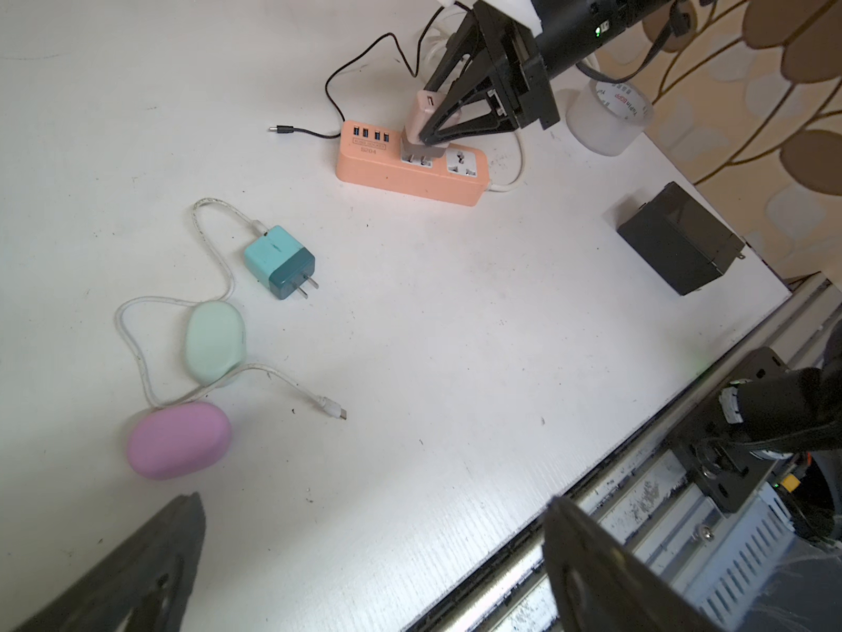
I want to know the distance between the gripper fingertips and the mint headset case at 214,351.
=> 19.1 centimetres.
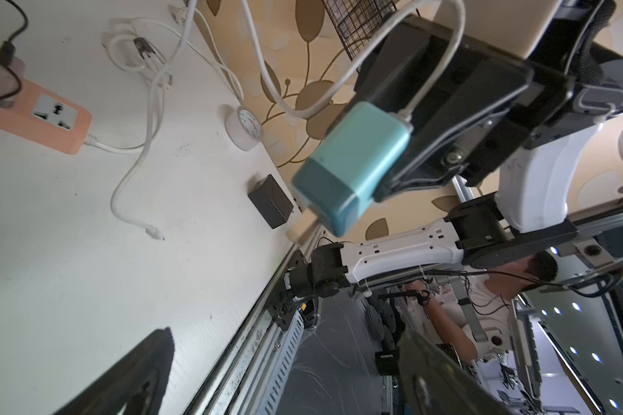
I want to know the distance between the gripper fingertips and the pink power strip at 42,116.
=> 34.1 centimetres.
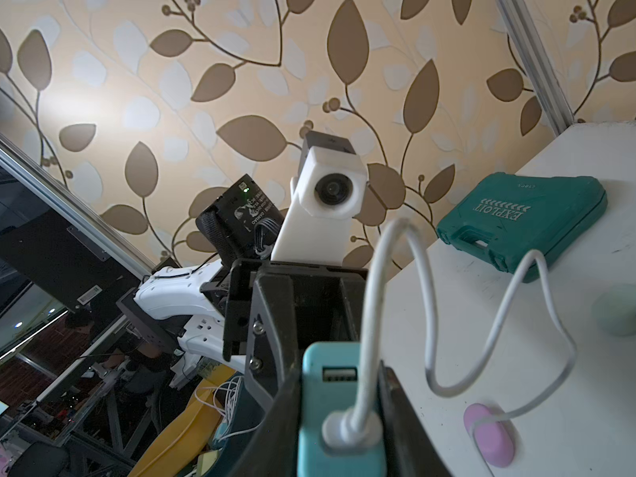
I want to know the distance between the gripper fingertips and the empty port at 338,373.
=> 1.0 centimetres.
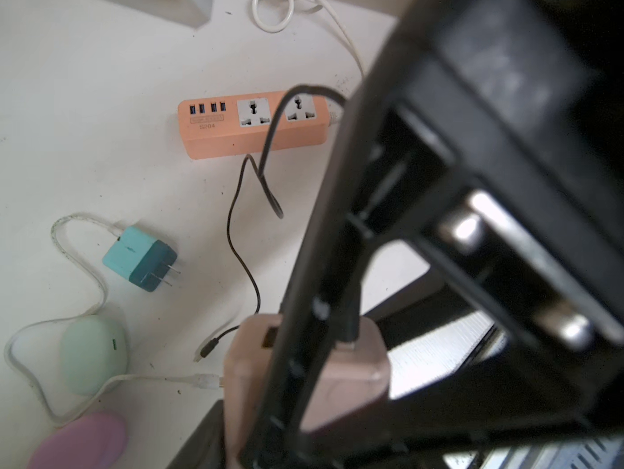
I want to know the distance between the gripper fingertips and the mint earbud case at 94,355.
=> 22.0 centimetres.
